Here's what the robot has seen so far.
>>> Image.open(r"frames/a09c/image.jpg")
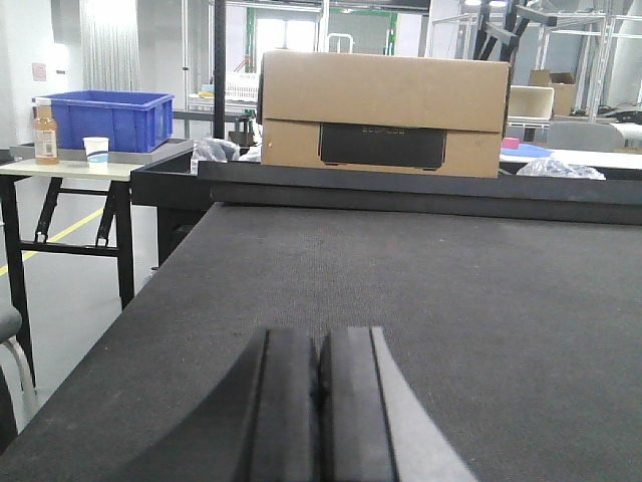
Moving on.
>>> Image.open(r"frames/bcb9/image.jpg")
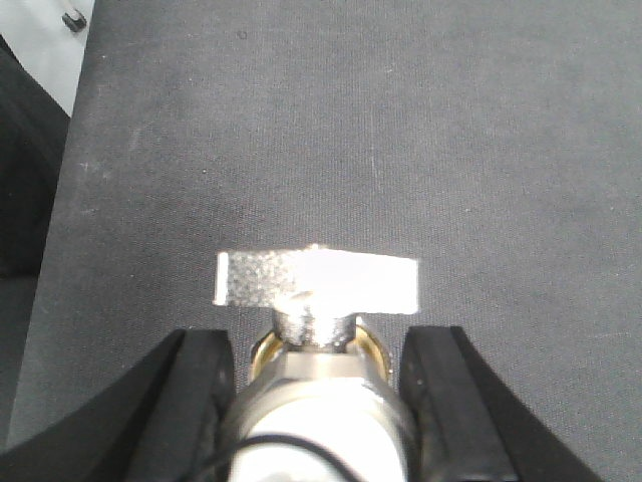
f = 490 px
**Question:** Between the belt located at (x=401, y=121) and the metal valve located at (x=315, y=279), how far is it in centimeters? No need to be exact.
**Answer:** 32 centimetres.

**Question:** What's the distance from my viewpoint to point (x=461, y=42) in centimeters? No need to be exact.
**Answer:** 41 centimetres.

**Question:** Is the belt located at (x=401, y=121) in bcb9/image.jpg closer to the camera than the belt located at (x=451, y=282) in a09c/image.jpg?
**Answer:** Yes.

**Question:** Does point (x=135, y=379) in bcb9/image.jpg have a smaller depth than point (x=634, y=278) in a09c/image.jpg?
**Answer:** Yes.

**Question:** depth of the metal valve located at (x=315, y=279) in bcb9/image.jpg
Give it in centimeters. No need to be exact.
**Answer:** 9 centimetres.

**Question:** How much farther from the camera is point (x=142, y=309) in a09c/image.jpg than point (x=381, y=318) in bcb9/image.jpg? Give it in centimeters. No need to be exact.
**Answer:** 22 centimetres.

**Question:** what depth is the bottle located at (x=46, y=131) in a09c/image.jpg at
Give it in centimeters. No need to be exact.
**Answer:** 142 centimetres.

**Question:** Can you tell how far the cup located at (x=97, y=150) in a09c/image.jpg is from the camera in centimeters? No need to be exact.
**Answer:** 138 centimetres.

